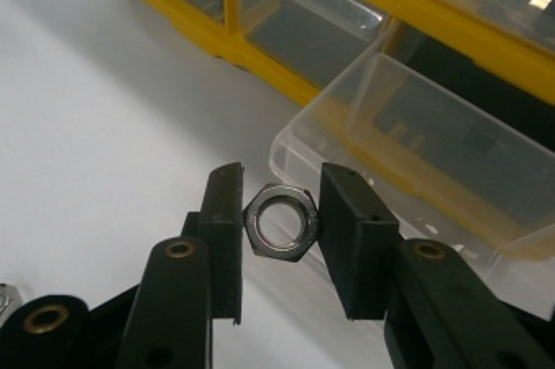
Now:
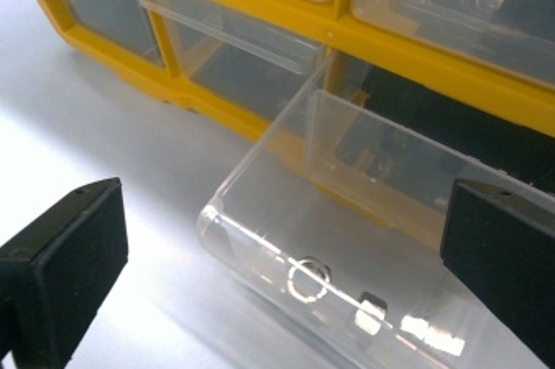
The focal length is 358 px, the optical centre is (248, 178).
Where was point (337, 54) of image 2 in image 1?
[399, 25]
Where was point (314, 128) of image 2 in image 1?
[365, 91]
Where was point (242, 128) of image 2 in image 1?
[288, 89]
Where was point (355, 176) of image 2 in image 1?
[392, 141]
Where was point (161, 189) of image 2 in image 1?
[206, 135]
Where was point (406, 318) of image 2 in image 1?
hidden
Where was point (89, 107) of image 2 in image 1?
[144, 52]
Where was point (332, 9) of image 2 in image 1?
out of view
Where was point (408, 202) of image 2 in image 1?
[436, 171]
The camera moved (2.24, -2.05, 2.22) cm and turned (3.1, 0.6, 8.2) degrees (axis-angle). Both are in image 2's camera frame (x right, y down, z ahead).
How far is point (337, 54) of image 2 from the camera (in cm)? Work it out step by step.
In image 1: (399, 25)
Lens distortion: small
With the camera's turn undone = (399, 25) rotated by (-3.1, -0.6, -8.2) degrees = (370, 29)
Disparity in x = 370 - 337 = 33 px
Pixels from centre = 370 - 248 = 122 px
Depth = (focal length × move right - pixels from centre × move ahead) / disparity = (358 × 2.24 - 122 × 2.22) / 33 = (801.92 - 270.84) / 33 = 531.08 / 33 = 16.1 cm
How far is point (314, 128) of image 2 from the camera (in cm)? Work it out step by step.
In image 1: (365, 91)
Lens distortion: small
With the camera's turn undone = (365, 91) rotated by (-3.1, -0.6, -8.2) degrees = (347, 96)
Disparity in x = 347 - 314 = 33 px
Pixels from centre = 347 - 248 = 99 px
Depth = (focal length × move right - pixels from centre × move ahead) / disparity = (358 × 2.24 - 99 × 2.22) / 33 = (801.92 - 219.78) / 33 = 582.14 / 33 = 17.6 cm
